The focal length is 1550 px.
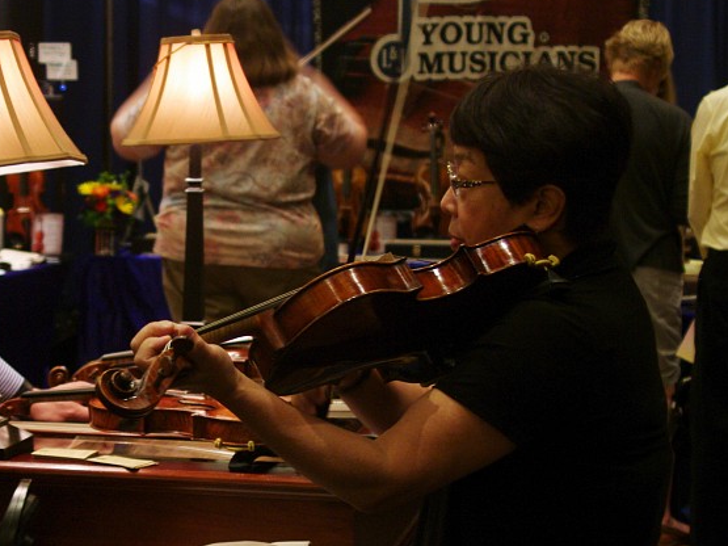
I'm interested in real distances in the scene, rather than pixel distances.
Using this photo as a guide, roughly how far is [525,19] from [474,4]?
0.84 feet

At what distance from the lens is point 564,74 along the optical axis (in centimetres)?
178

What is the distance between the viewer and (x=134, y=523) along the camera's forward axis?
7.18ft

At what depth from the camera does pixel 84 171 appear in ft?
27.3

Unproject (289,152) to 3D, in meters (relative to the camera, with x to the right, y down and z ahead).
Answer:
(-0.20, -0.32, 4.11)

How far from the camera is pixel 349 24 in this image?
7583 mm

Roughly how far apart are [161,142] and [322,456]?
62.7 inches

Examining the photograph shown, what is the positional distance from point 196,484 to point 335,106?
6.74 feet

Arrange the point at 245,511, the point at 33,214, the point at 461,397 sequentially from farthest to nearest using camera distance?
the point at 33,214, the point at 245,511, the point at 461,397

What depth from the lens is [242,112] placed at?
3.22 m

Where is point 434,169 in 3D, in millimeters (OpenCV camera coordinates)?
(235, -347, 5333)

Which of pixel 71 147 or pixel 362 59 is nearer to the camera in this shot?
pixel 71 147

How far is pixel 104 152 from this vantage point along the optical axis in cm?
814

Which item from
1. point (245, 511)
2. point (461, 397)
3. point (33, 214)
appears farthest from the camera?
point (33, 214)

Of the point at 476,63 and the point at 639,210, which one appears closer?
the point at 639,210

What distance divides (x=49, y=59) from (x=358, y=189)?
5.72 ft

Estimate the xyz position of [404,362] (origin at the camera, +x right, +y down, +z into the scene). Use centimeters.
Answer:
(5, 11, 183)

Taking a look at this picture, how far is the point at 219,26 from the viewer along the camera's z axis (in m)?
4.01

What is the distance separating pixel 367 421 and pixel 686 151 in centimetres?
311

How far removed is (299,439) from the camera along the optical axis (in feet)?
5.46

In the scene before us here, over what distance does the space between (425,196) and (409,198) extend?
0.67m

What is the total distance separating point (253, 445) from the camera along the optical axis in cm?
229

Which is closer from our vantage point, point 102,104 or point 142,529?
point 142,529
